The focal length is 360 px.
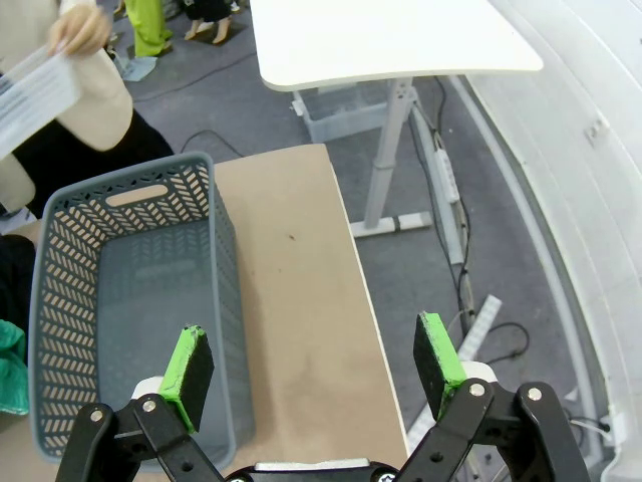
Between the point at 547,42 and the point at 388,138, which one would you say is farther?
the point at 547,42

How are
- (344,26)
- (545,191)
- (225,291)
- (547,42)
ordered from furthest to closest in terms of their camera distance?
(545,191) > (547,42) > (344,26) > (225,291)

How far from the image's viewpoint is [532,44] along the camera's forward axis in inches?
44.32

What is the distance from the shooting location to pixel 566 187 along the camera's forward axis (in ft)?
3.968

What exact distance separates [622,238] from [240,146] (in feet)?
5.368

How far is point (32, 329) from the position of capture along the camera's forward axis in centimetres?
28.7

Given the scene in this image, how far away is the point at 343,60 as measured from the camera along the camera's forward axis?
60.0 centimetres

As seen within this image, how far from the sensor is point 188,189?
1.316 feet

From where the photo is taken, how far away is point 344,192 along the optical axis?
154.3cm

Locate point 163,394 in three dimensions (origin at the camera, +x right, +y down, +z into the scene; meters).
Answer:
(-0.047, 0.044, 0.096)

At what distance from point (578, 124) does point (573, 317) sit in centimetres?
78.0

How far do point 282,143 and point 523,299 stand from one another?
1.268m

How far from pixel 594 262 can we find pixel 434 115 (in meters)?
1.040

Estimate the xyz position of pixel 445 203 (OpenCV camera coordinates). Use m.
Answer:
(0.525, -0.187, 1.485)

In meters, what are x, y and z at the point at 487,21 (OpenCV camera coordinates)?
(0.379, -0.518, 0.667)

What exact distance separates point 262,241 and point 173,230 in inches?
4.93

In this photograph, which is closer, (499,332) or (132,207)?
(132,207)

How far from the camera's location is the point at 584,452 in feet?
3.323

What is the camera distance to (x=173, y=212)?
43.7cm

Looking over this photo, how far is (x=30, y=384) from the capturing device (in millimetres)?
264

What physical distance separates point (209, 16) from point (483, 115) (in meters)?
1.746

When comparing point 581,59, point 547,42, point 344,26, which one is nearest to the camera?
point 344,26
